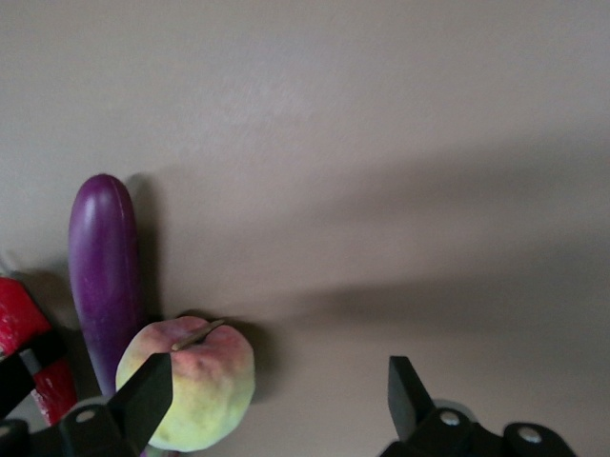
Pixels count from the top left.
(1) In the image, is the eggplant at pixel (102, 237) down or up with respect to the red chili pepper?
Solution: Up
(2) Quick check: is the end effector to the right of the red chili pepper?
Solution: Yep
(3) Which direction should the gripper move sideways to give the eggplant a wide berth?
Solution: Right
